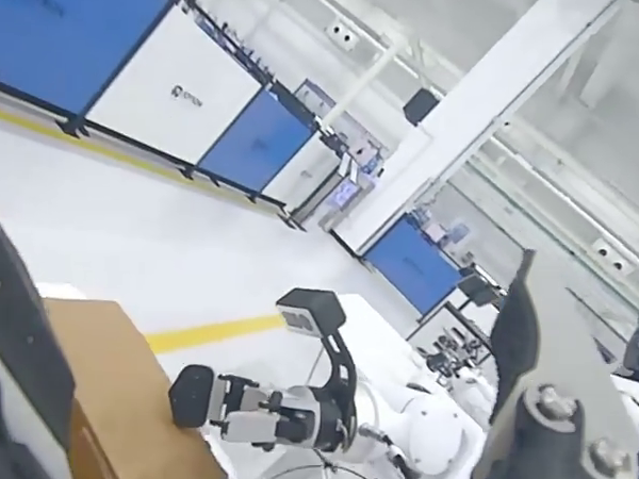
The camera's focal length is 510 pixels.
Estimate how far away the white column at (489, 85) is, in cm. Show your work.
Real size ≈ 80.2 cm
Edges: (470, 68), (516, 109)
Apparent size = sqrt((516 - 470)^2 + (109 - 68)^2) = 62 px
Depth = focal length * real size / apparent size = 510 * 80.2 / 62 = 659.7 cm
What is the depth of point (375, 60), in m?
7.291
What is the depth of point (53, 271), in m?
2.049
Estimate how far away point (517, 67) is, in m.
6.553
